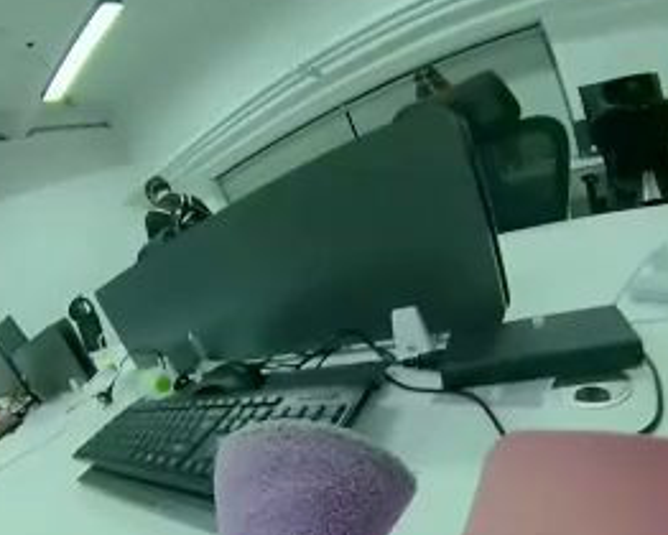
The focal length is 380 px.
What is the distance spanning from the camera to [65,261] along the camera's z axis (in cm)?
359.2

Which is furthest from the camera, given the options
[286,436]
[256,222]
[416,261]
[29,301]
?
[29,301]

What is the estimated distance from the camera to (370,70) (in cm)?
335.0

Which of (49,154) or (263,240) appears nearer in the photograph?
(263,240)

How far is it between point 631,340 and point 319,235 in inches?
13.49

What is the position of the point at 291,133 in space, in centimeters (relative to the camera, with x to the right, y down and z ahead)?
(-40.0, -136.3, 403.9)

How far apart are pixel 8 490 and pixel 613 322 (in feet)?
3.077

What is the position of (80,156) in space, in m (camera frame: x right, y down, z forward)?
(-2.866, -1.477, 4.131)

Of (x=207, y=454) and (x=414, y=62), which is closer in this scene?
(x=207, y=454)

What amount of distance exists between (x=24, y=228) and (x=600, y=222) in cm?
452.7

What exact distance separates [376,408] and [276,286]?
0.241 meters

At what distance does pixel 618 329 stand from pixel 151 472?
460mm

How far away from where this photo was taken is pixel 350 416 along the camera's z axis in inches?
11.35

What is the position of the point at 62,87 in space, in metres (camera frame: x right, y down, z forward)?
(-2.139, -1.657, 2.838)

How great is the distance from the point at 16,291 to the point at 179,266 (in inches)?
148.01

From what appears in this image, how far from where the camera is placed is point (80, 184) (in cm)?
401.5

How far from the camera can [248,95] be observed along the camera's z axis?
10.787 feet

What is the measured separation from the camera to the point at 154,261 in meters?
0.649

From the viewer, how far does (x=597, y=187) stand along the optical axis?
2.408 metres

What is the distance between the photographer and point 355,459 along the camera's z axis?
0.095 metres

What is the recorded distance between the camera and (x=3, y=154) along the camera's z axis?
345.3 centimetres

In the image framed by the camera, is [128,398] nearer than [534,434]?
No

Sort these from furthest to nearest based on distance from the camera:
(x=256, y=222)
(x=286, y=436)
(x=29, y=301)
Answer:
(x=29, y=301) → (x=256, y=222) → (x=286, y=436)
